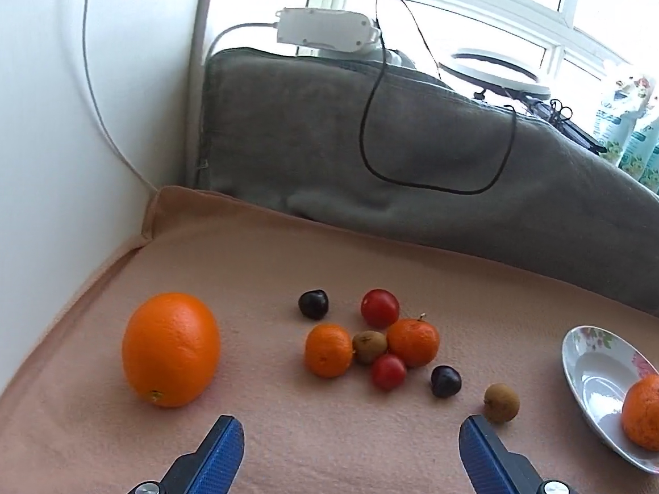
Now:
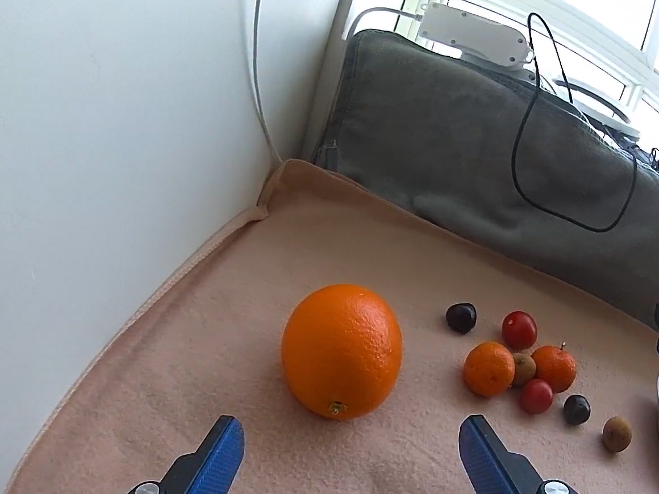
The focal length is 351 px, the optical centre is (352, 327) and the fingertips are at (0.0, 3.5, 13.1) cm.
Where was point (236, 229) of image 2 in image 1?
[119, 257]
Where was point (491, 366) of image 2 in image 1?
[319, 347]
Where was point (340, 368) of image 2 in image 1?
[149, 363]
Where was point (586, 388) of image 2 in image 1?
[462, 357]
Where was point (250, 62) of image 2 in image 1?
[93, 111]
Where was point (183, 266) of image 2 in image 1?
[73, 297]
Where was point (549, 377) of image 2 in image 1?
[400, 351]
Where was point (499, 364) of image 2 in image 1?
[328, 344]
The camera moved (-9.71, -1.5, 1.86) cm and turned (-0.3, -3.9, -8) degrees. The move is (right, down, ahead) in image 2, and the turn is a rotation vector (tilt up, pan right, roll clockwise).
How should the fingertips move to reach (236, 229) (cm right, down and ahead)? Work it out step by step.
In image 1: (119, 257)
Lens distortion: too large to triangulate
Depth ≈ 27.1 cm
Right of the camera ≈ -9.6 cm
Down from the camera ≈ -8.1 cm
From the fingertips = (right, down, depth) - fingertips = (-9.6, -8.1, 27.1) - (0.0, 3.5, 13.1) = (-9.6, -11.6, 14.0) cm
Between the fingers? no
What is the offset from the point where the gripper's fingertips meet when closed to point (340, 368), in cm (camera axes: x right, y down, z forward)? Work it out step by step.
In image 1: (149, 363)
Lens distortion: too large to triangulate
Depth ≈ 15.9 cm
Right of the camera = (x - centre x) * depth / focal length = (340 - 352) * 15.9 / 351 = -0.5 cm
Down from the camera = (y - centre y) * depth / focal length = (368 - 327) * 15.9 / 351 = 1.9 cm
From the fingertips = (right, down, depth) - fingertips = (-0.5, 1.9, 15.9) - (0.0, 3.5, 13.1) = (-0.5, -1.6, 2.8) cm
Between the fingers? no
